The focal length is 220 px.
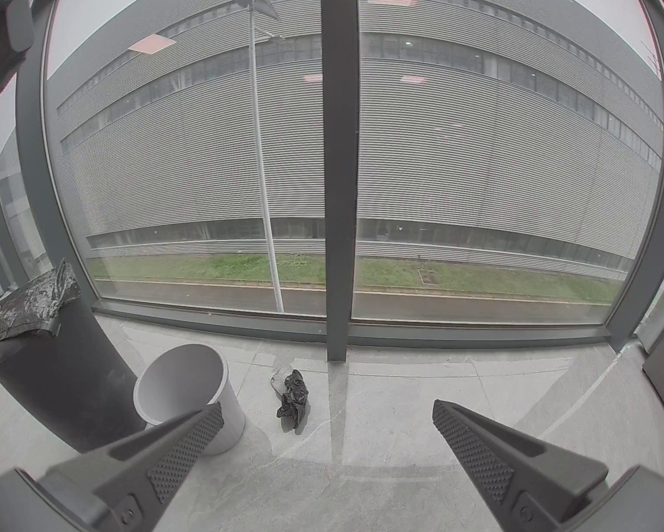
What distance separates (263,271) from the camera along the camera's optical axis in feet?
2.604

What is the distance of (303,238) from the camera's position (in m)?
0.722

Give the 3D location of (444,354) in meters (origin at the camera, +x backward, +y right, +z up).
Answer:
(-0.737, 0.413, -0.313)

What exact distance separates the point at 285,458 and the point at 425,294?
2.240ft

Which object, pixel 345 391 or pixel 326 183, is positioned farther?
pixel 345 391

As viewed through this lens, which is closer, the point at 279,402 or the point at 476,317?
the point at 279,402

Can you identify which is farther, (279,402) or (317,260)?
(317,260)

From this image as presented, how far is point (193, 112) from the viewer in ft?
1.814

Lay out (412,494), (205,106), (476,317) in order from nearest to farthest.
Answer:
(412,494)
(205,106)
(476,317)

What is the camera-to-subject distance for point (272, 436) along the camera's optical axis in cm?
49.0

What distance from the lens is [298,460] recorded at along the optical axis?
0.435 m

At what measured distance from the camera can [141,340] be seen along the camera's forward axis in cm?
77.1

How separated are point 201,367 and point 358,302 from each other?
561mm

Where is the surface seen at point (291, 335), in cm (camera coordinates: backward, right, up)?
(-79.9, -14.9, -25.4)

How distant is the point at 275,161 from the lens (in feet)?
2.027

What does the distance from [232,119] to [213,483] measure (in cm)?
96.9

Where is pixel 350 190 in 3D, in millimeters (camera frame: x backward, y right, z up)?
(-473, 40, 160)

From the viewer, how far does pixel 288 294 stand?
82.7 centimetres

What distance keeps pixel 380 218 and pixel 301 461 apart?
70.6 centimetres

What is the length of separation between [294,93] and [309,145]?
5.85 inches

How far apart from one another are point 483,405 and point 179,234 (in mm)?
1197

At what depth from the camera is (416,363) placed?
2.333 feet

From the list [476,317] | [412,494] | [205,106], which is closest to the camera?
[412,494]
